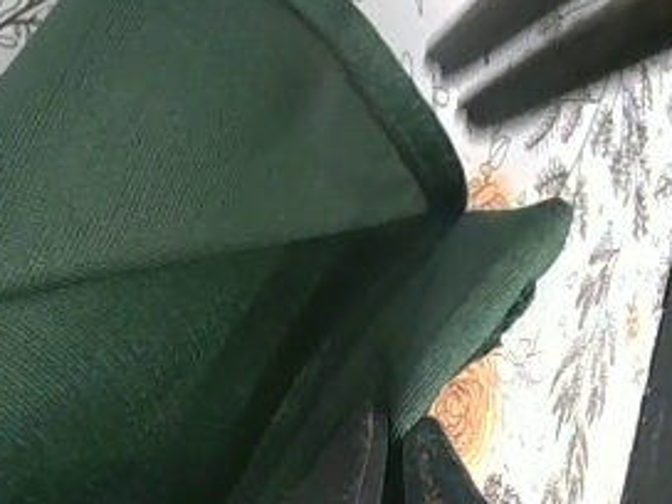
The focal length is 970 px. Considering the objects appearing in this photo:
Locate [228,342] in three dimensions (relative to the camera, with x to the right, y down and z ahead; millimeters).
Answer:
(-16, 13, 143)

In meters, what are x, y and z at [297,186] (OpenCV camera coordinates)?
(-0.006, -0.010, 0.149)

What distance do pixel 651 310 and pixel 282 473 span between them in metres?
0.21

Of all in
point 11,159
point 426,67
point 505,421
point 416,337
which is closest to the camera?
point 11,159

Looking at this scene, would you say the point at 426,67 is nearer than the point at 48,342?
No

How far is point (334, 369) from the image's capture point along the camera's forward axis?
5.93 inches

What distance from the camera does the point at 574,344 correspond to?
0.27 m

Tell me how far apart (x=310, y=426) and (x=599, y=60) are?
72 millimetres

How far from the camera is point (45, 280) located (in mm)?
124

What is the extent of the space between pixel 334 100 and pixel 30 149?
0.05 meters

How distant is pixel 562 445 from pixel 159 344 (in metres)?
0.16

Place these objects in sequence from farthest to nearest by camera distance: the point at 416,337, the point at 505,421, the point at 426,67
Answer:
the point at 505,421
the point at 426,67
the point at 416,337

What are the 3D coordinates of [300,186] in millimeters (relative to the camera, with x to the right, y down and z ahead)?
(-5, -10, 149)

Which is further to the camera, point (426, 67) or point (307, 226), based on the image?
point (426, 67)

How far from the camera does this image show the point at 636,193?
1.015ft

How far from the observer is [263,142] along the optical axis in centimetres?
14.5

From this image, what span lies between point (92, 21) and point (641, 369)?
235 mm

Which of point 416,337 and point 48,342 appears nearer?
point 48,342

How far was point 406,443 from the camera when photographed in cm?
12.6

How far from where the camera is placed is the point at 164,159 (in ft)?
0.45

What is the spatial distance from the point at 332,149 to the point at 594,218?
0.15m

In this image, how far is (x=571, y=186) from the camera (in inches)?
10.67

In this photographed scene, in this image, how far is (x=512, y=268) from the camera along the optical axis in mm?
152
